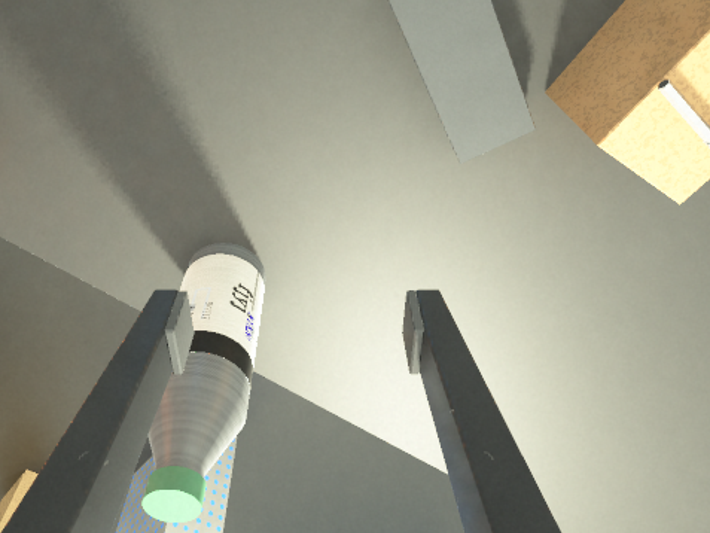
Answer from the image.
Estimate how far from the lens the bottle at (207, 380) is.
about 0.313 m
What's the difference between how far the spot at pixel (424, 502) is and how far the block at (460, 48) is from the camera?
about 1.516 m
Checking: how far is the box at (697, 67) from my camera right now?
about 0.275 m
What's the camera depth reading for the spot at pixel (17, 85)?
about 0.341 m
Need to know if the spot at pixel (206, 527) is further from the camera than the hex key at (697, 118). (Y/N)
Y
For this image, determine the depth of the spot at pixel (33, 425).
about 1.540 m
